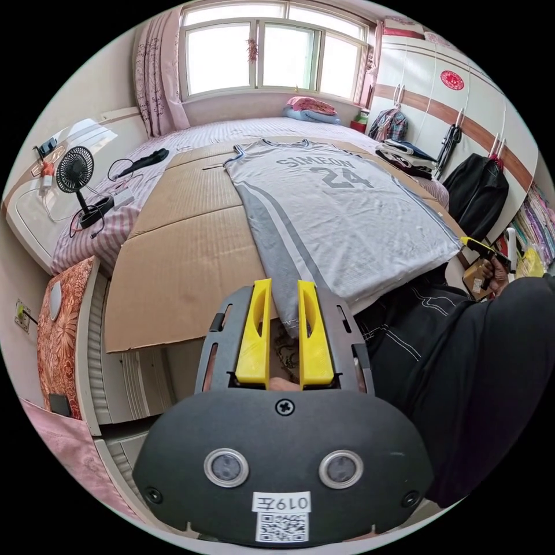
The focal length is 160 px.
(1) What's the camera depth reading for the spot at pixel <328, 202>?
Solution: 0.426 meters
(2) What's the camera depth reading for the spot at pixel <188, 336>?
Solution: 0.230 meters
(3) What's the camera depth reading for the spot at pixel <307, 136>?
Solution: 1.072 meters
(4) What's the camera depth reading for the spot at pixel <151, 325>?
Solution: 0.230 meters
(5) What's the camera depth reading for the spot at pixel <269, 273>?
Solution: 0.295 meters
